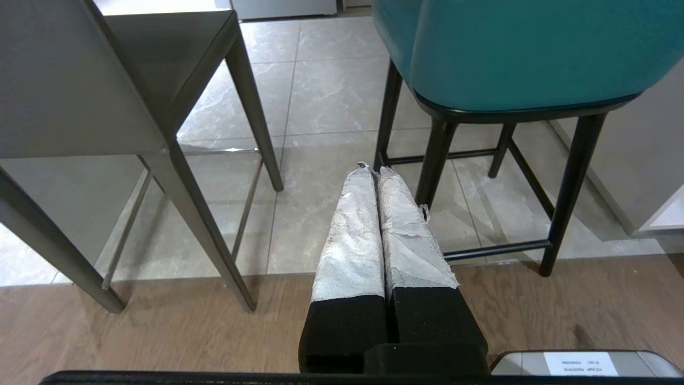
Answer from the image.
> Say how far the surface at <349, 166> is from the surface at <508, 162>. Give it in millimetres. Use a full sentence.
The distance separating the surface at <349, 166> and the surface at <508, 162> is roughly 560 millimetres.
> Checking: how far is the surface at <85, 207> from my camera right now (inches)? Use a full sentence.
Looking through the camera, the surface at <85, 207> is about 38.9 inches away.
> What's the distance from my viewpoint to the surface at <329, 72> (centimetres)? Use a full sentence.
The surface at <329, 72> appears at a camera distance of 168.1 centimetres.
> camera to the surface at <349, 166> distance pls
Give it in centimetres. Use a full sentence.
The estimated depth of the surface at <349, 166> from the camera is 124.8 centimetres.
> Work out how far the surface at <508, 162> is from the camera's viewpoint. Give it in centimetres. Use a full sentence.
From where the picture was taken, the surface at <508, 162> is about 121.5 centimetres away.
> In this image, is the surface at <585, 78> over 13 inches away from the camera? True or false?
True.
